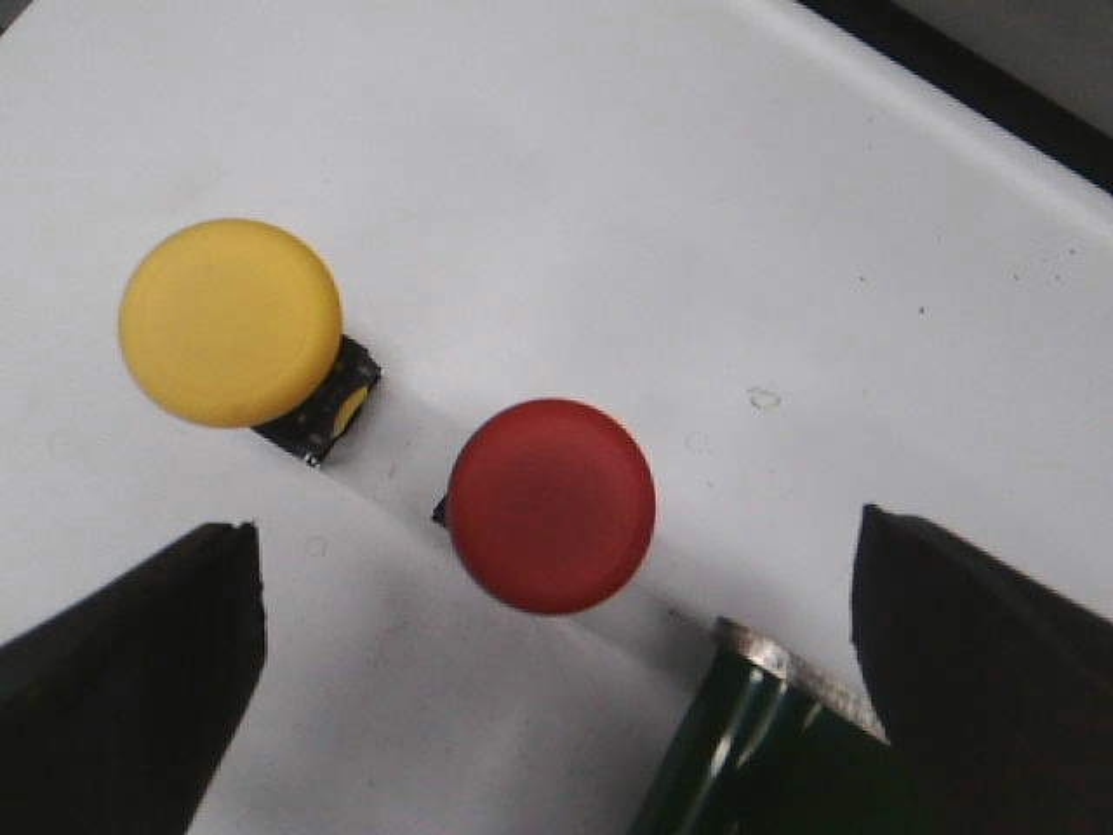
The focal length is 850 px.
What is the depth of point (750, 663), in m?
0.16
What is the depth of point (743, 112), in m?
0.26
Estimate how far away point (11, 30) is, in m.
0.24
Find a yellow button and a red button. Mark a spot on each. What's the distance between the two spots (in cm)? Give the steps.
Yellow button: at (230, 308), depth ≈ 15.4 cm
Red button: at (550, 486), depth ≈ 15.4 cm
Gap in the image plane ≈ 6.6 cm
Depth gap = 15.4 − 15.4 = 0.0 cm
Straight-line distance = √(gap in the image plane² + depth gap²) = √(6.6² + 0.0²) = 6.6 cm
